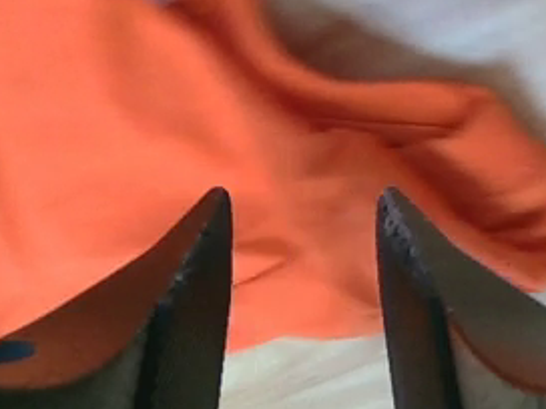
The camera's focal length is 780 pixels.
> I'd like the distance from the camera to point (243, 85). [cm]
20.3
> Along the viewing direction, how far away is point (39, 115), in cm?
23.5
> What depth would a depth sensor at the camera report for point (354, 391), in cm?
28.7
